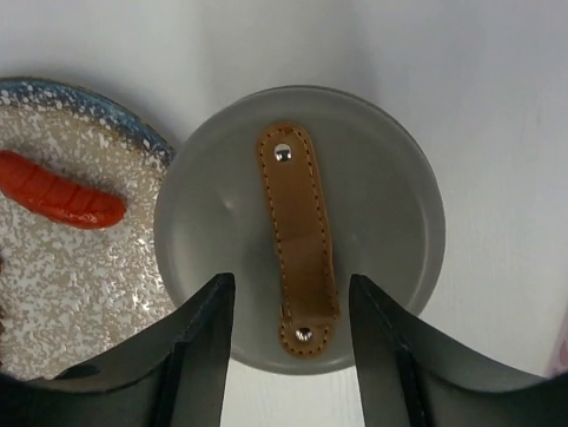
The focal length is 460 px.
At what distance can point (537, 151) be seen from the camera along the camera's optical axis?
301 mm

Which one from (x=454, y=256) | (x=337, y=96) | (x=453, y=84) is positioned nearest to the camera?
(x=337, y=96)

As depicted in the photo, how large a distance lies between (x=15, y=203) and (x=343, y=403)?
27.9 cm

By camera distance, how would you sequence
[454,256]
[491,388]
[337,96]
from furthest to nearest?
[454,256] > [337,96] > [491,388]

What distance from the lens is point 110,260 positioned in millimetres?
331

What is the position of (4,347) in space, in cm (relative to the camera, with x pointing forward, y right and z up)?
(35.1, -21.3, -10.2)

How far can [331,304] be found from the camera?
0.528 ft

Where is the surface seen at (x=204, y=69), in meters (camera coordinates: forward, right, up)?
(0.307, -0.052, 0.095)

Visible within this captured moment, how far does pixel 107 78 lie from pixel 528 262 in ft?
1.030

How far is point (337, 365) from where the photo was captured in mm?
169

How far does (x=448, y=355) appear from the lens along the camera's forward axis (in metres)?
0.081

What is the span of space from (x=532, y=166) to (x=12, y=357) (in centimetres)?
40.2

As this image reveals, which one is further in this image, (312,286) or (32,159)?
(32,159)

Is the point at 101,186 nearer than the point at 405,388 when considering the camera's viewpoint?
No

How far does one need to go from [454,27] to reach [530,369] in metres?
0.246

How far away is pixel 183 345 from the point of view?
88 millimetres

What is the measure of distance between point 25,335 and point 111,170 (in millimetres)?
146

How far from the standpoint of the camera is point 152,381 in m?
0.069

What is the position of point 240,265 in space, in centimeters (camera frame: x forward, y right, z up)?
(16.1, -1.5, -1.8)

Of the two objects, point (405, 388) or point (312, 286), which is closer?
point (405, 388)

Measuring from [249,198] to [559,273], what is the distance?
0.261 m

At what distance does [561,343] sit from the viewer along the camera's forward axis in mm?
323

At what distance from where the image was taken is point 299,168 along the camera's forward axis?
153 mm
